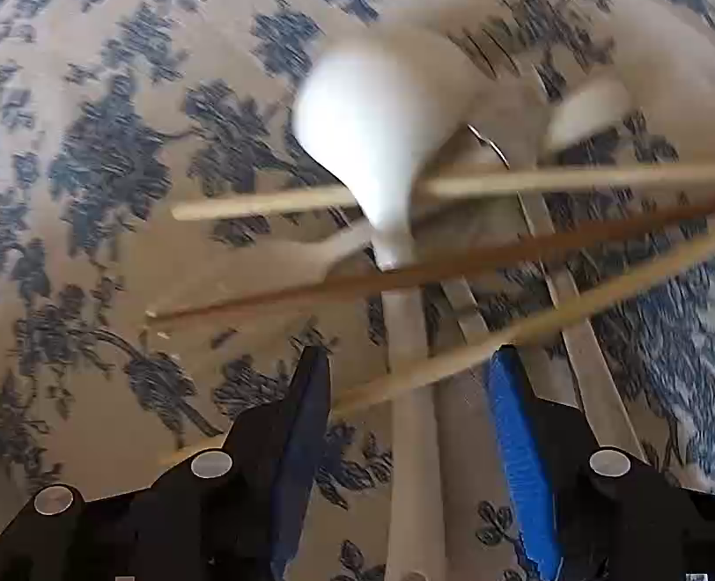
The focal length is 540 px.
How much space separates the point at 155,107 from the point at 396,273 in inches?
4.47

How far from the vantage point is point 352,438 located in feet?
0.45

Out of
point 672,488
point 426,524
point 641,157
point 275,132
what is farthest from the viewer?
point 275,132

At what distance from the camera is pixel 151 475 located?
0.14 meters

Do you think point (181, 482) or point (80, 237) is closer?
point (181, 482)

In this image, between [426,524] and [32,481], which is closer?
[426,524]

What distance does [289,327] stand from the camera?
0.15 m

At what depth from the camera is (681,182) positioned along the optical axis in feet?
0.45

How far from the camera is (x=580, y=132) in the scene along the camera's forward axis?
138 millimetres

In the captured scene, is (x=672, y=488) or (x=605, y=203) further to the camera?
(x=605, y=203)

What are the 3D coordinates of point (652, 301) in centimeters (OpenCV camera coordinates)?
(8.0, 0.5, 13.3)

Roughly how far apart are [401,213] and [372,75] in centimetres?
3.6

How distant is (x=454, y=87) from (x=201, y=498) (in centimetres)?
11.3

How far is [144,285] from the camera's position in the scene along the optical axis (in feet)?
0.52

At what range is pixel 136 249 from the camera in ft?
0.53

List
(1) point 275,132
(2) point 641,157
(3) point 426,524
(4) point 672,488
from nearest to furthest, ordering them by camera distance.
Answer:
(4) point 672,488 → (3) point 426,524 → (2) point 641,157 → (1) point 275,132

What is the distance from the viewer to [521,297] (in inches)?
5.49

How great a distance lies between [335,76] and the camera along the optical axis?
0.439 feet

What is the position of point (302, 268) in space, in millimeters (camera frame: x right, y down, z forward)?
(-15, -6, 150)

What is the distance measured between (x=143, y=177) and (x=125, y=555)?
13.1 cm

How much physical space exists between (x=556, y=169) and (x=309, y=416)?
0.295ft

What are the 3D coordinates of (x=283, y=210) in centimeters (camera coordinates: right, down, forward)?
(-2.2, -2.3, 15.7)

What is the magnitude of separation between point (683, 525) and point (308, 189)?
130 millimetres
